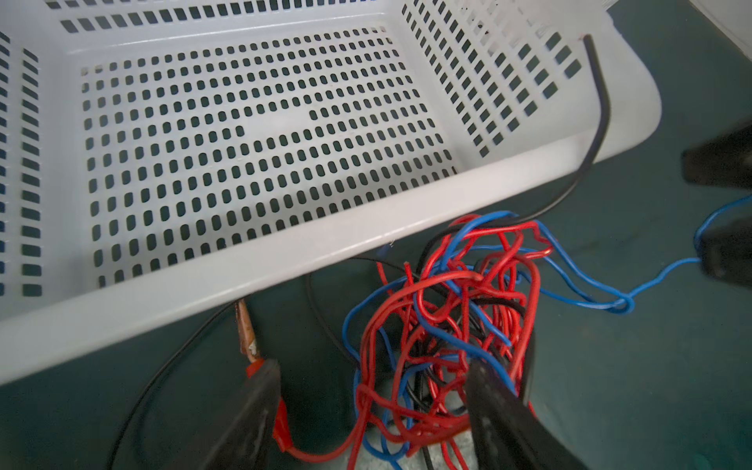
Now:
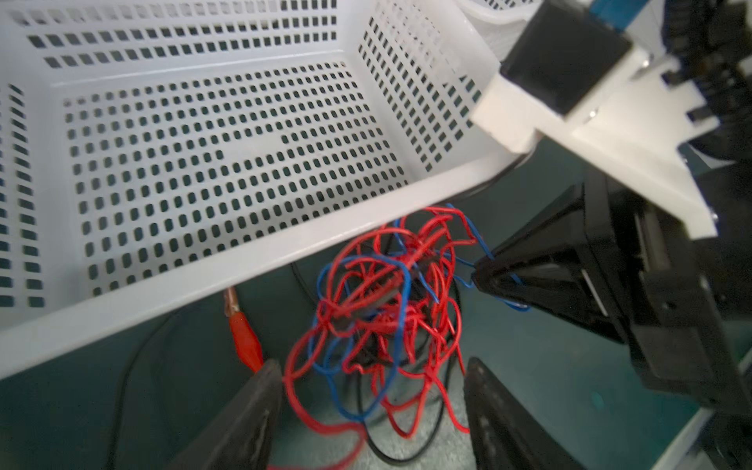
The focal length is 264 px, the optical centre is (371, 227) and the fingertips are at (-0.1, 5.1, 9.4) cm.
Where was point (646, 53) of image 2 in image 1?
out of view
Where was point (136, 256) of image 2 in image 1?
[144, 243]
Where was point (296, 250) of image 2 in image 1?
[325, 252]
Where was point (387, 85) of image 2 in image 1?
[435, 52]
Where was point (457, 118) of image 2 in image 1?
[529, 86]
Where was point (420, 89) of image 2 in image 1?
[479, 53]
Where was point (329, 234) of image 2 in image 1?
[363, 233]
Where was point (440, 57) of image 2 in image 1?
[510, 7]
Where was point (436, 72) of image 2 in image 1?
[504, 27]
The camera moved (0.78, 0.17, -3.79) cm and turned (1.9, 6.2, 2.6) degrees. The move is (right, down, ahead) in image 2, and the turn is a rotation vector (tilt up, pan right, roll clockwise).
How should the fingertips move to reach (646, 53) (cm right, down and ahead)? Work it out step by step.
Match in image 1: out of view, so can't triangulate
Depth by eye ≈ 7.6 cm
Right of the camera ≈ 8.0 cm
Down from the camera ≈ -4.7 cm
From the fingertips = (right, down, depth) - fingertips = (8.0, -4.7, 7.6) - (-0.1, 5.1, 9.4) = (8.1, -9.8, -1.8) cm
Between the fingers? no
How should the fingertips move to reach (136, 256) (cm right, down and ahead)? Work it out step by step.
Match in image 1: (144, 243)
Lens distortion: small
Without the rotation = (144, 243) rotated by (-1.9, -6.2, -2.6) degrees = (89, 266)
Parallax in x = 89 - 136 = -47 px
Pixels from centre = 89 - 371 = -282 px
Depth = (focal length * move right - pixels from centre * move ahead) / parallax = (264 * 0.78 - (-282) * (-3.79)) / (-47) = (205.92 - 1068.78) / (-47) = -862.86 / (-47) = 18.4 cm
Right of the camera = (x - centre x) * depth / focal length = (136 - 371) * 18.4 / 264 = -16.4 cm
Down from the camera = (y - centre y) * depth / focal length = (256 - 227) * 18.4 / 264 = 2.0 cm
From the fingertips = (right, down, depth) - fingertips = (-16.4, 2.0, 18.4) - (-0.1, 5.1, 9.4) = (-16.3, -3.1, 9.0) cm
Between the fingers? no
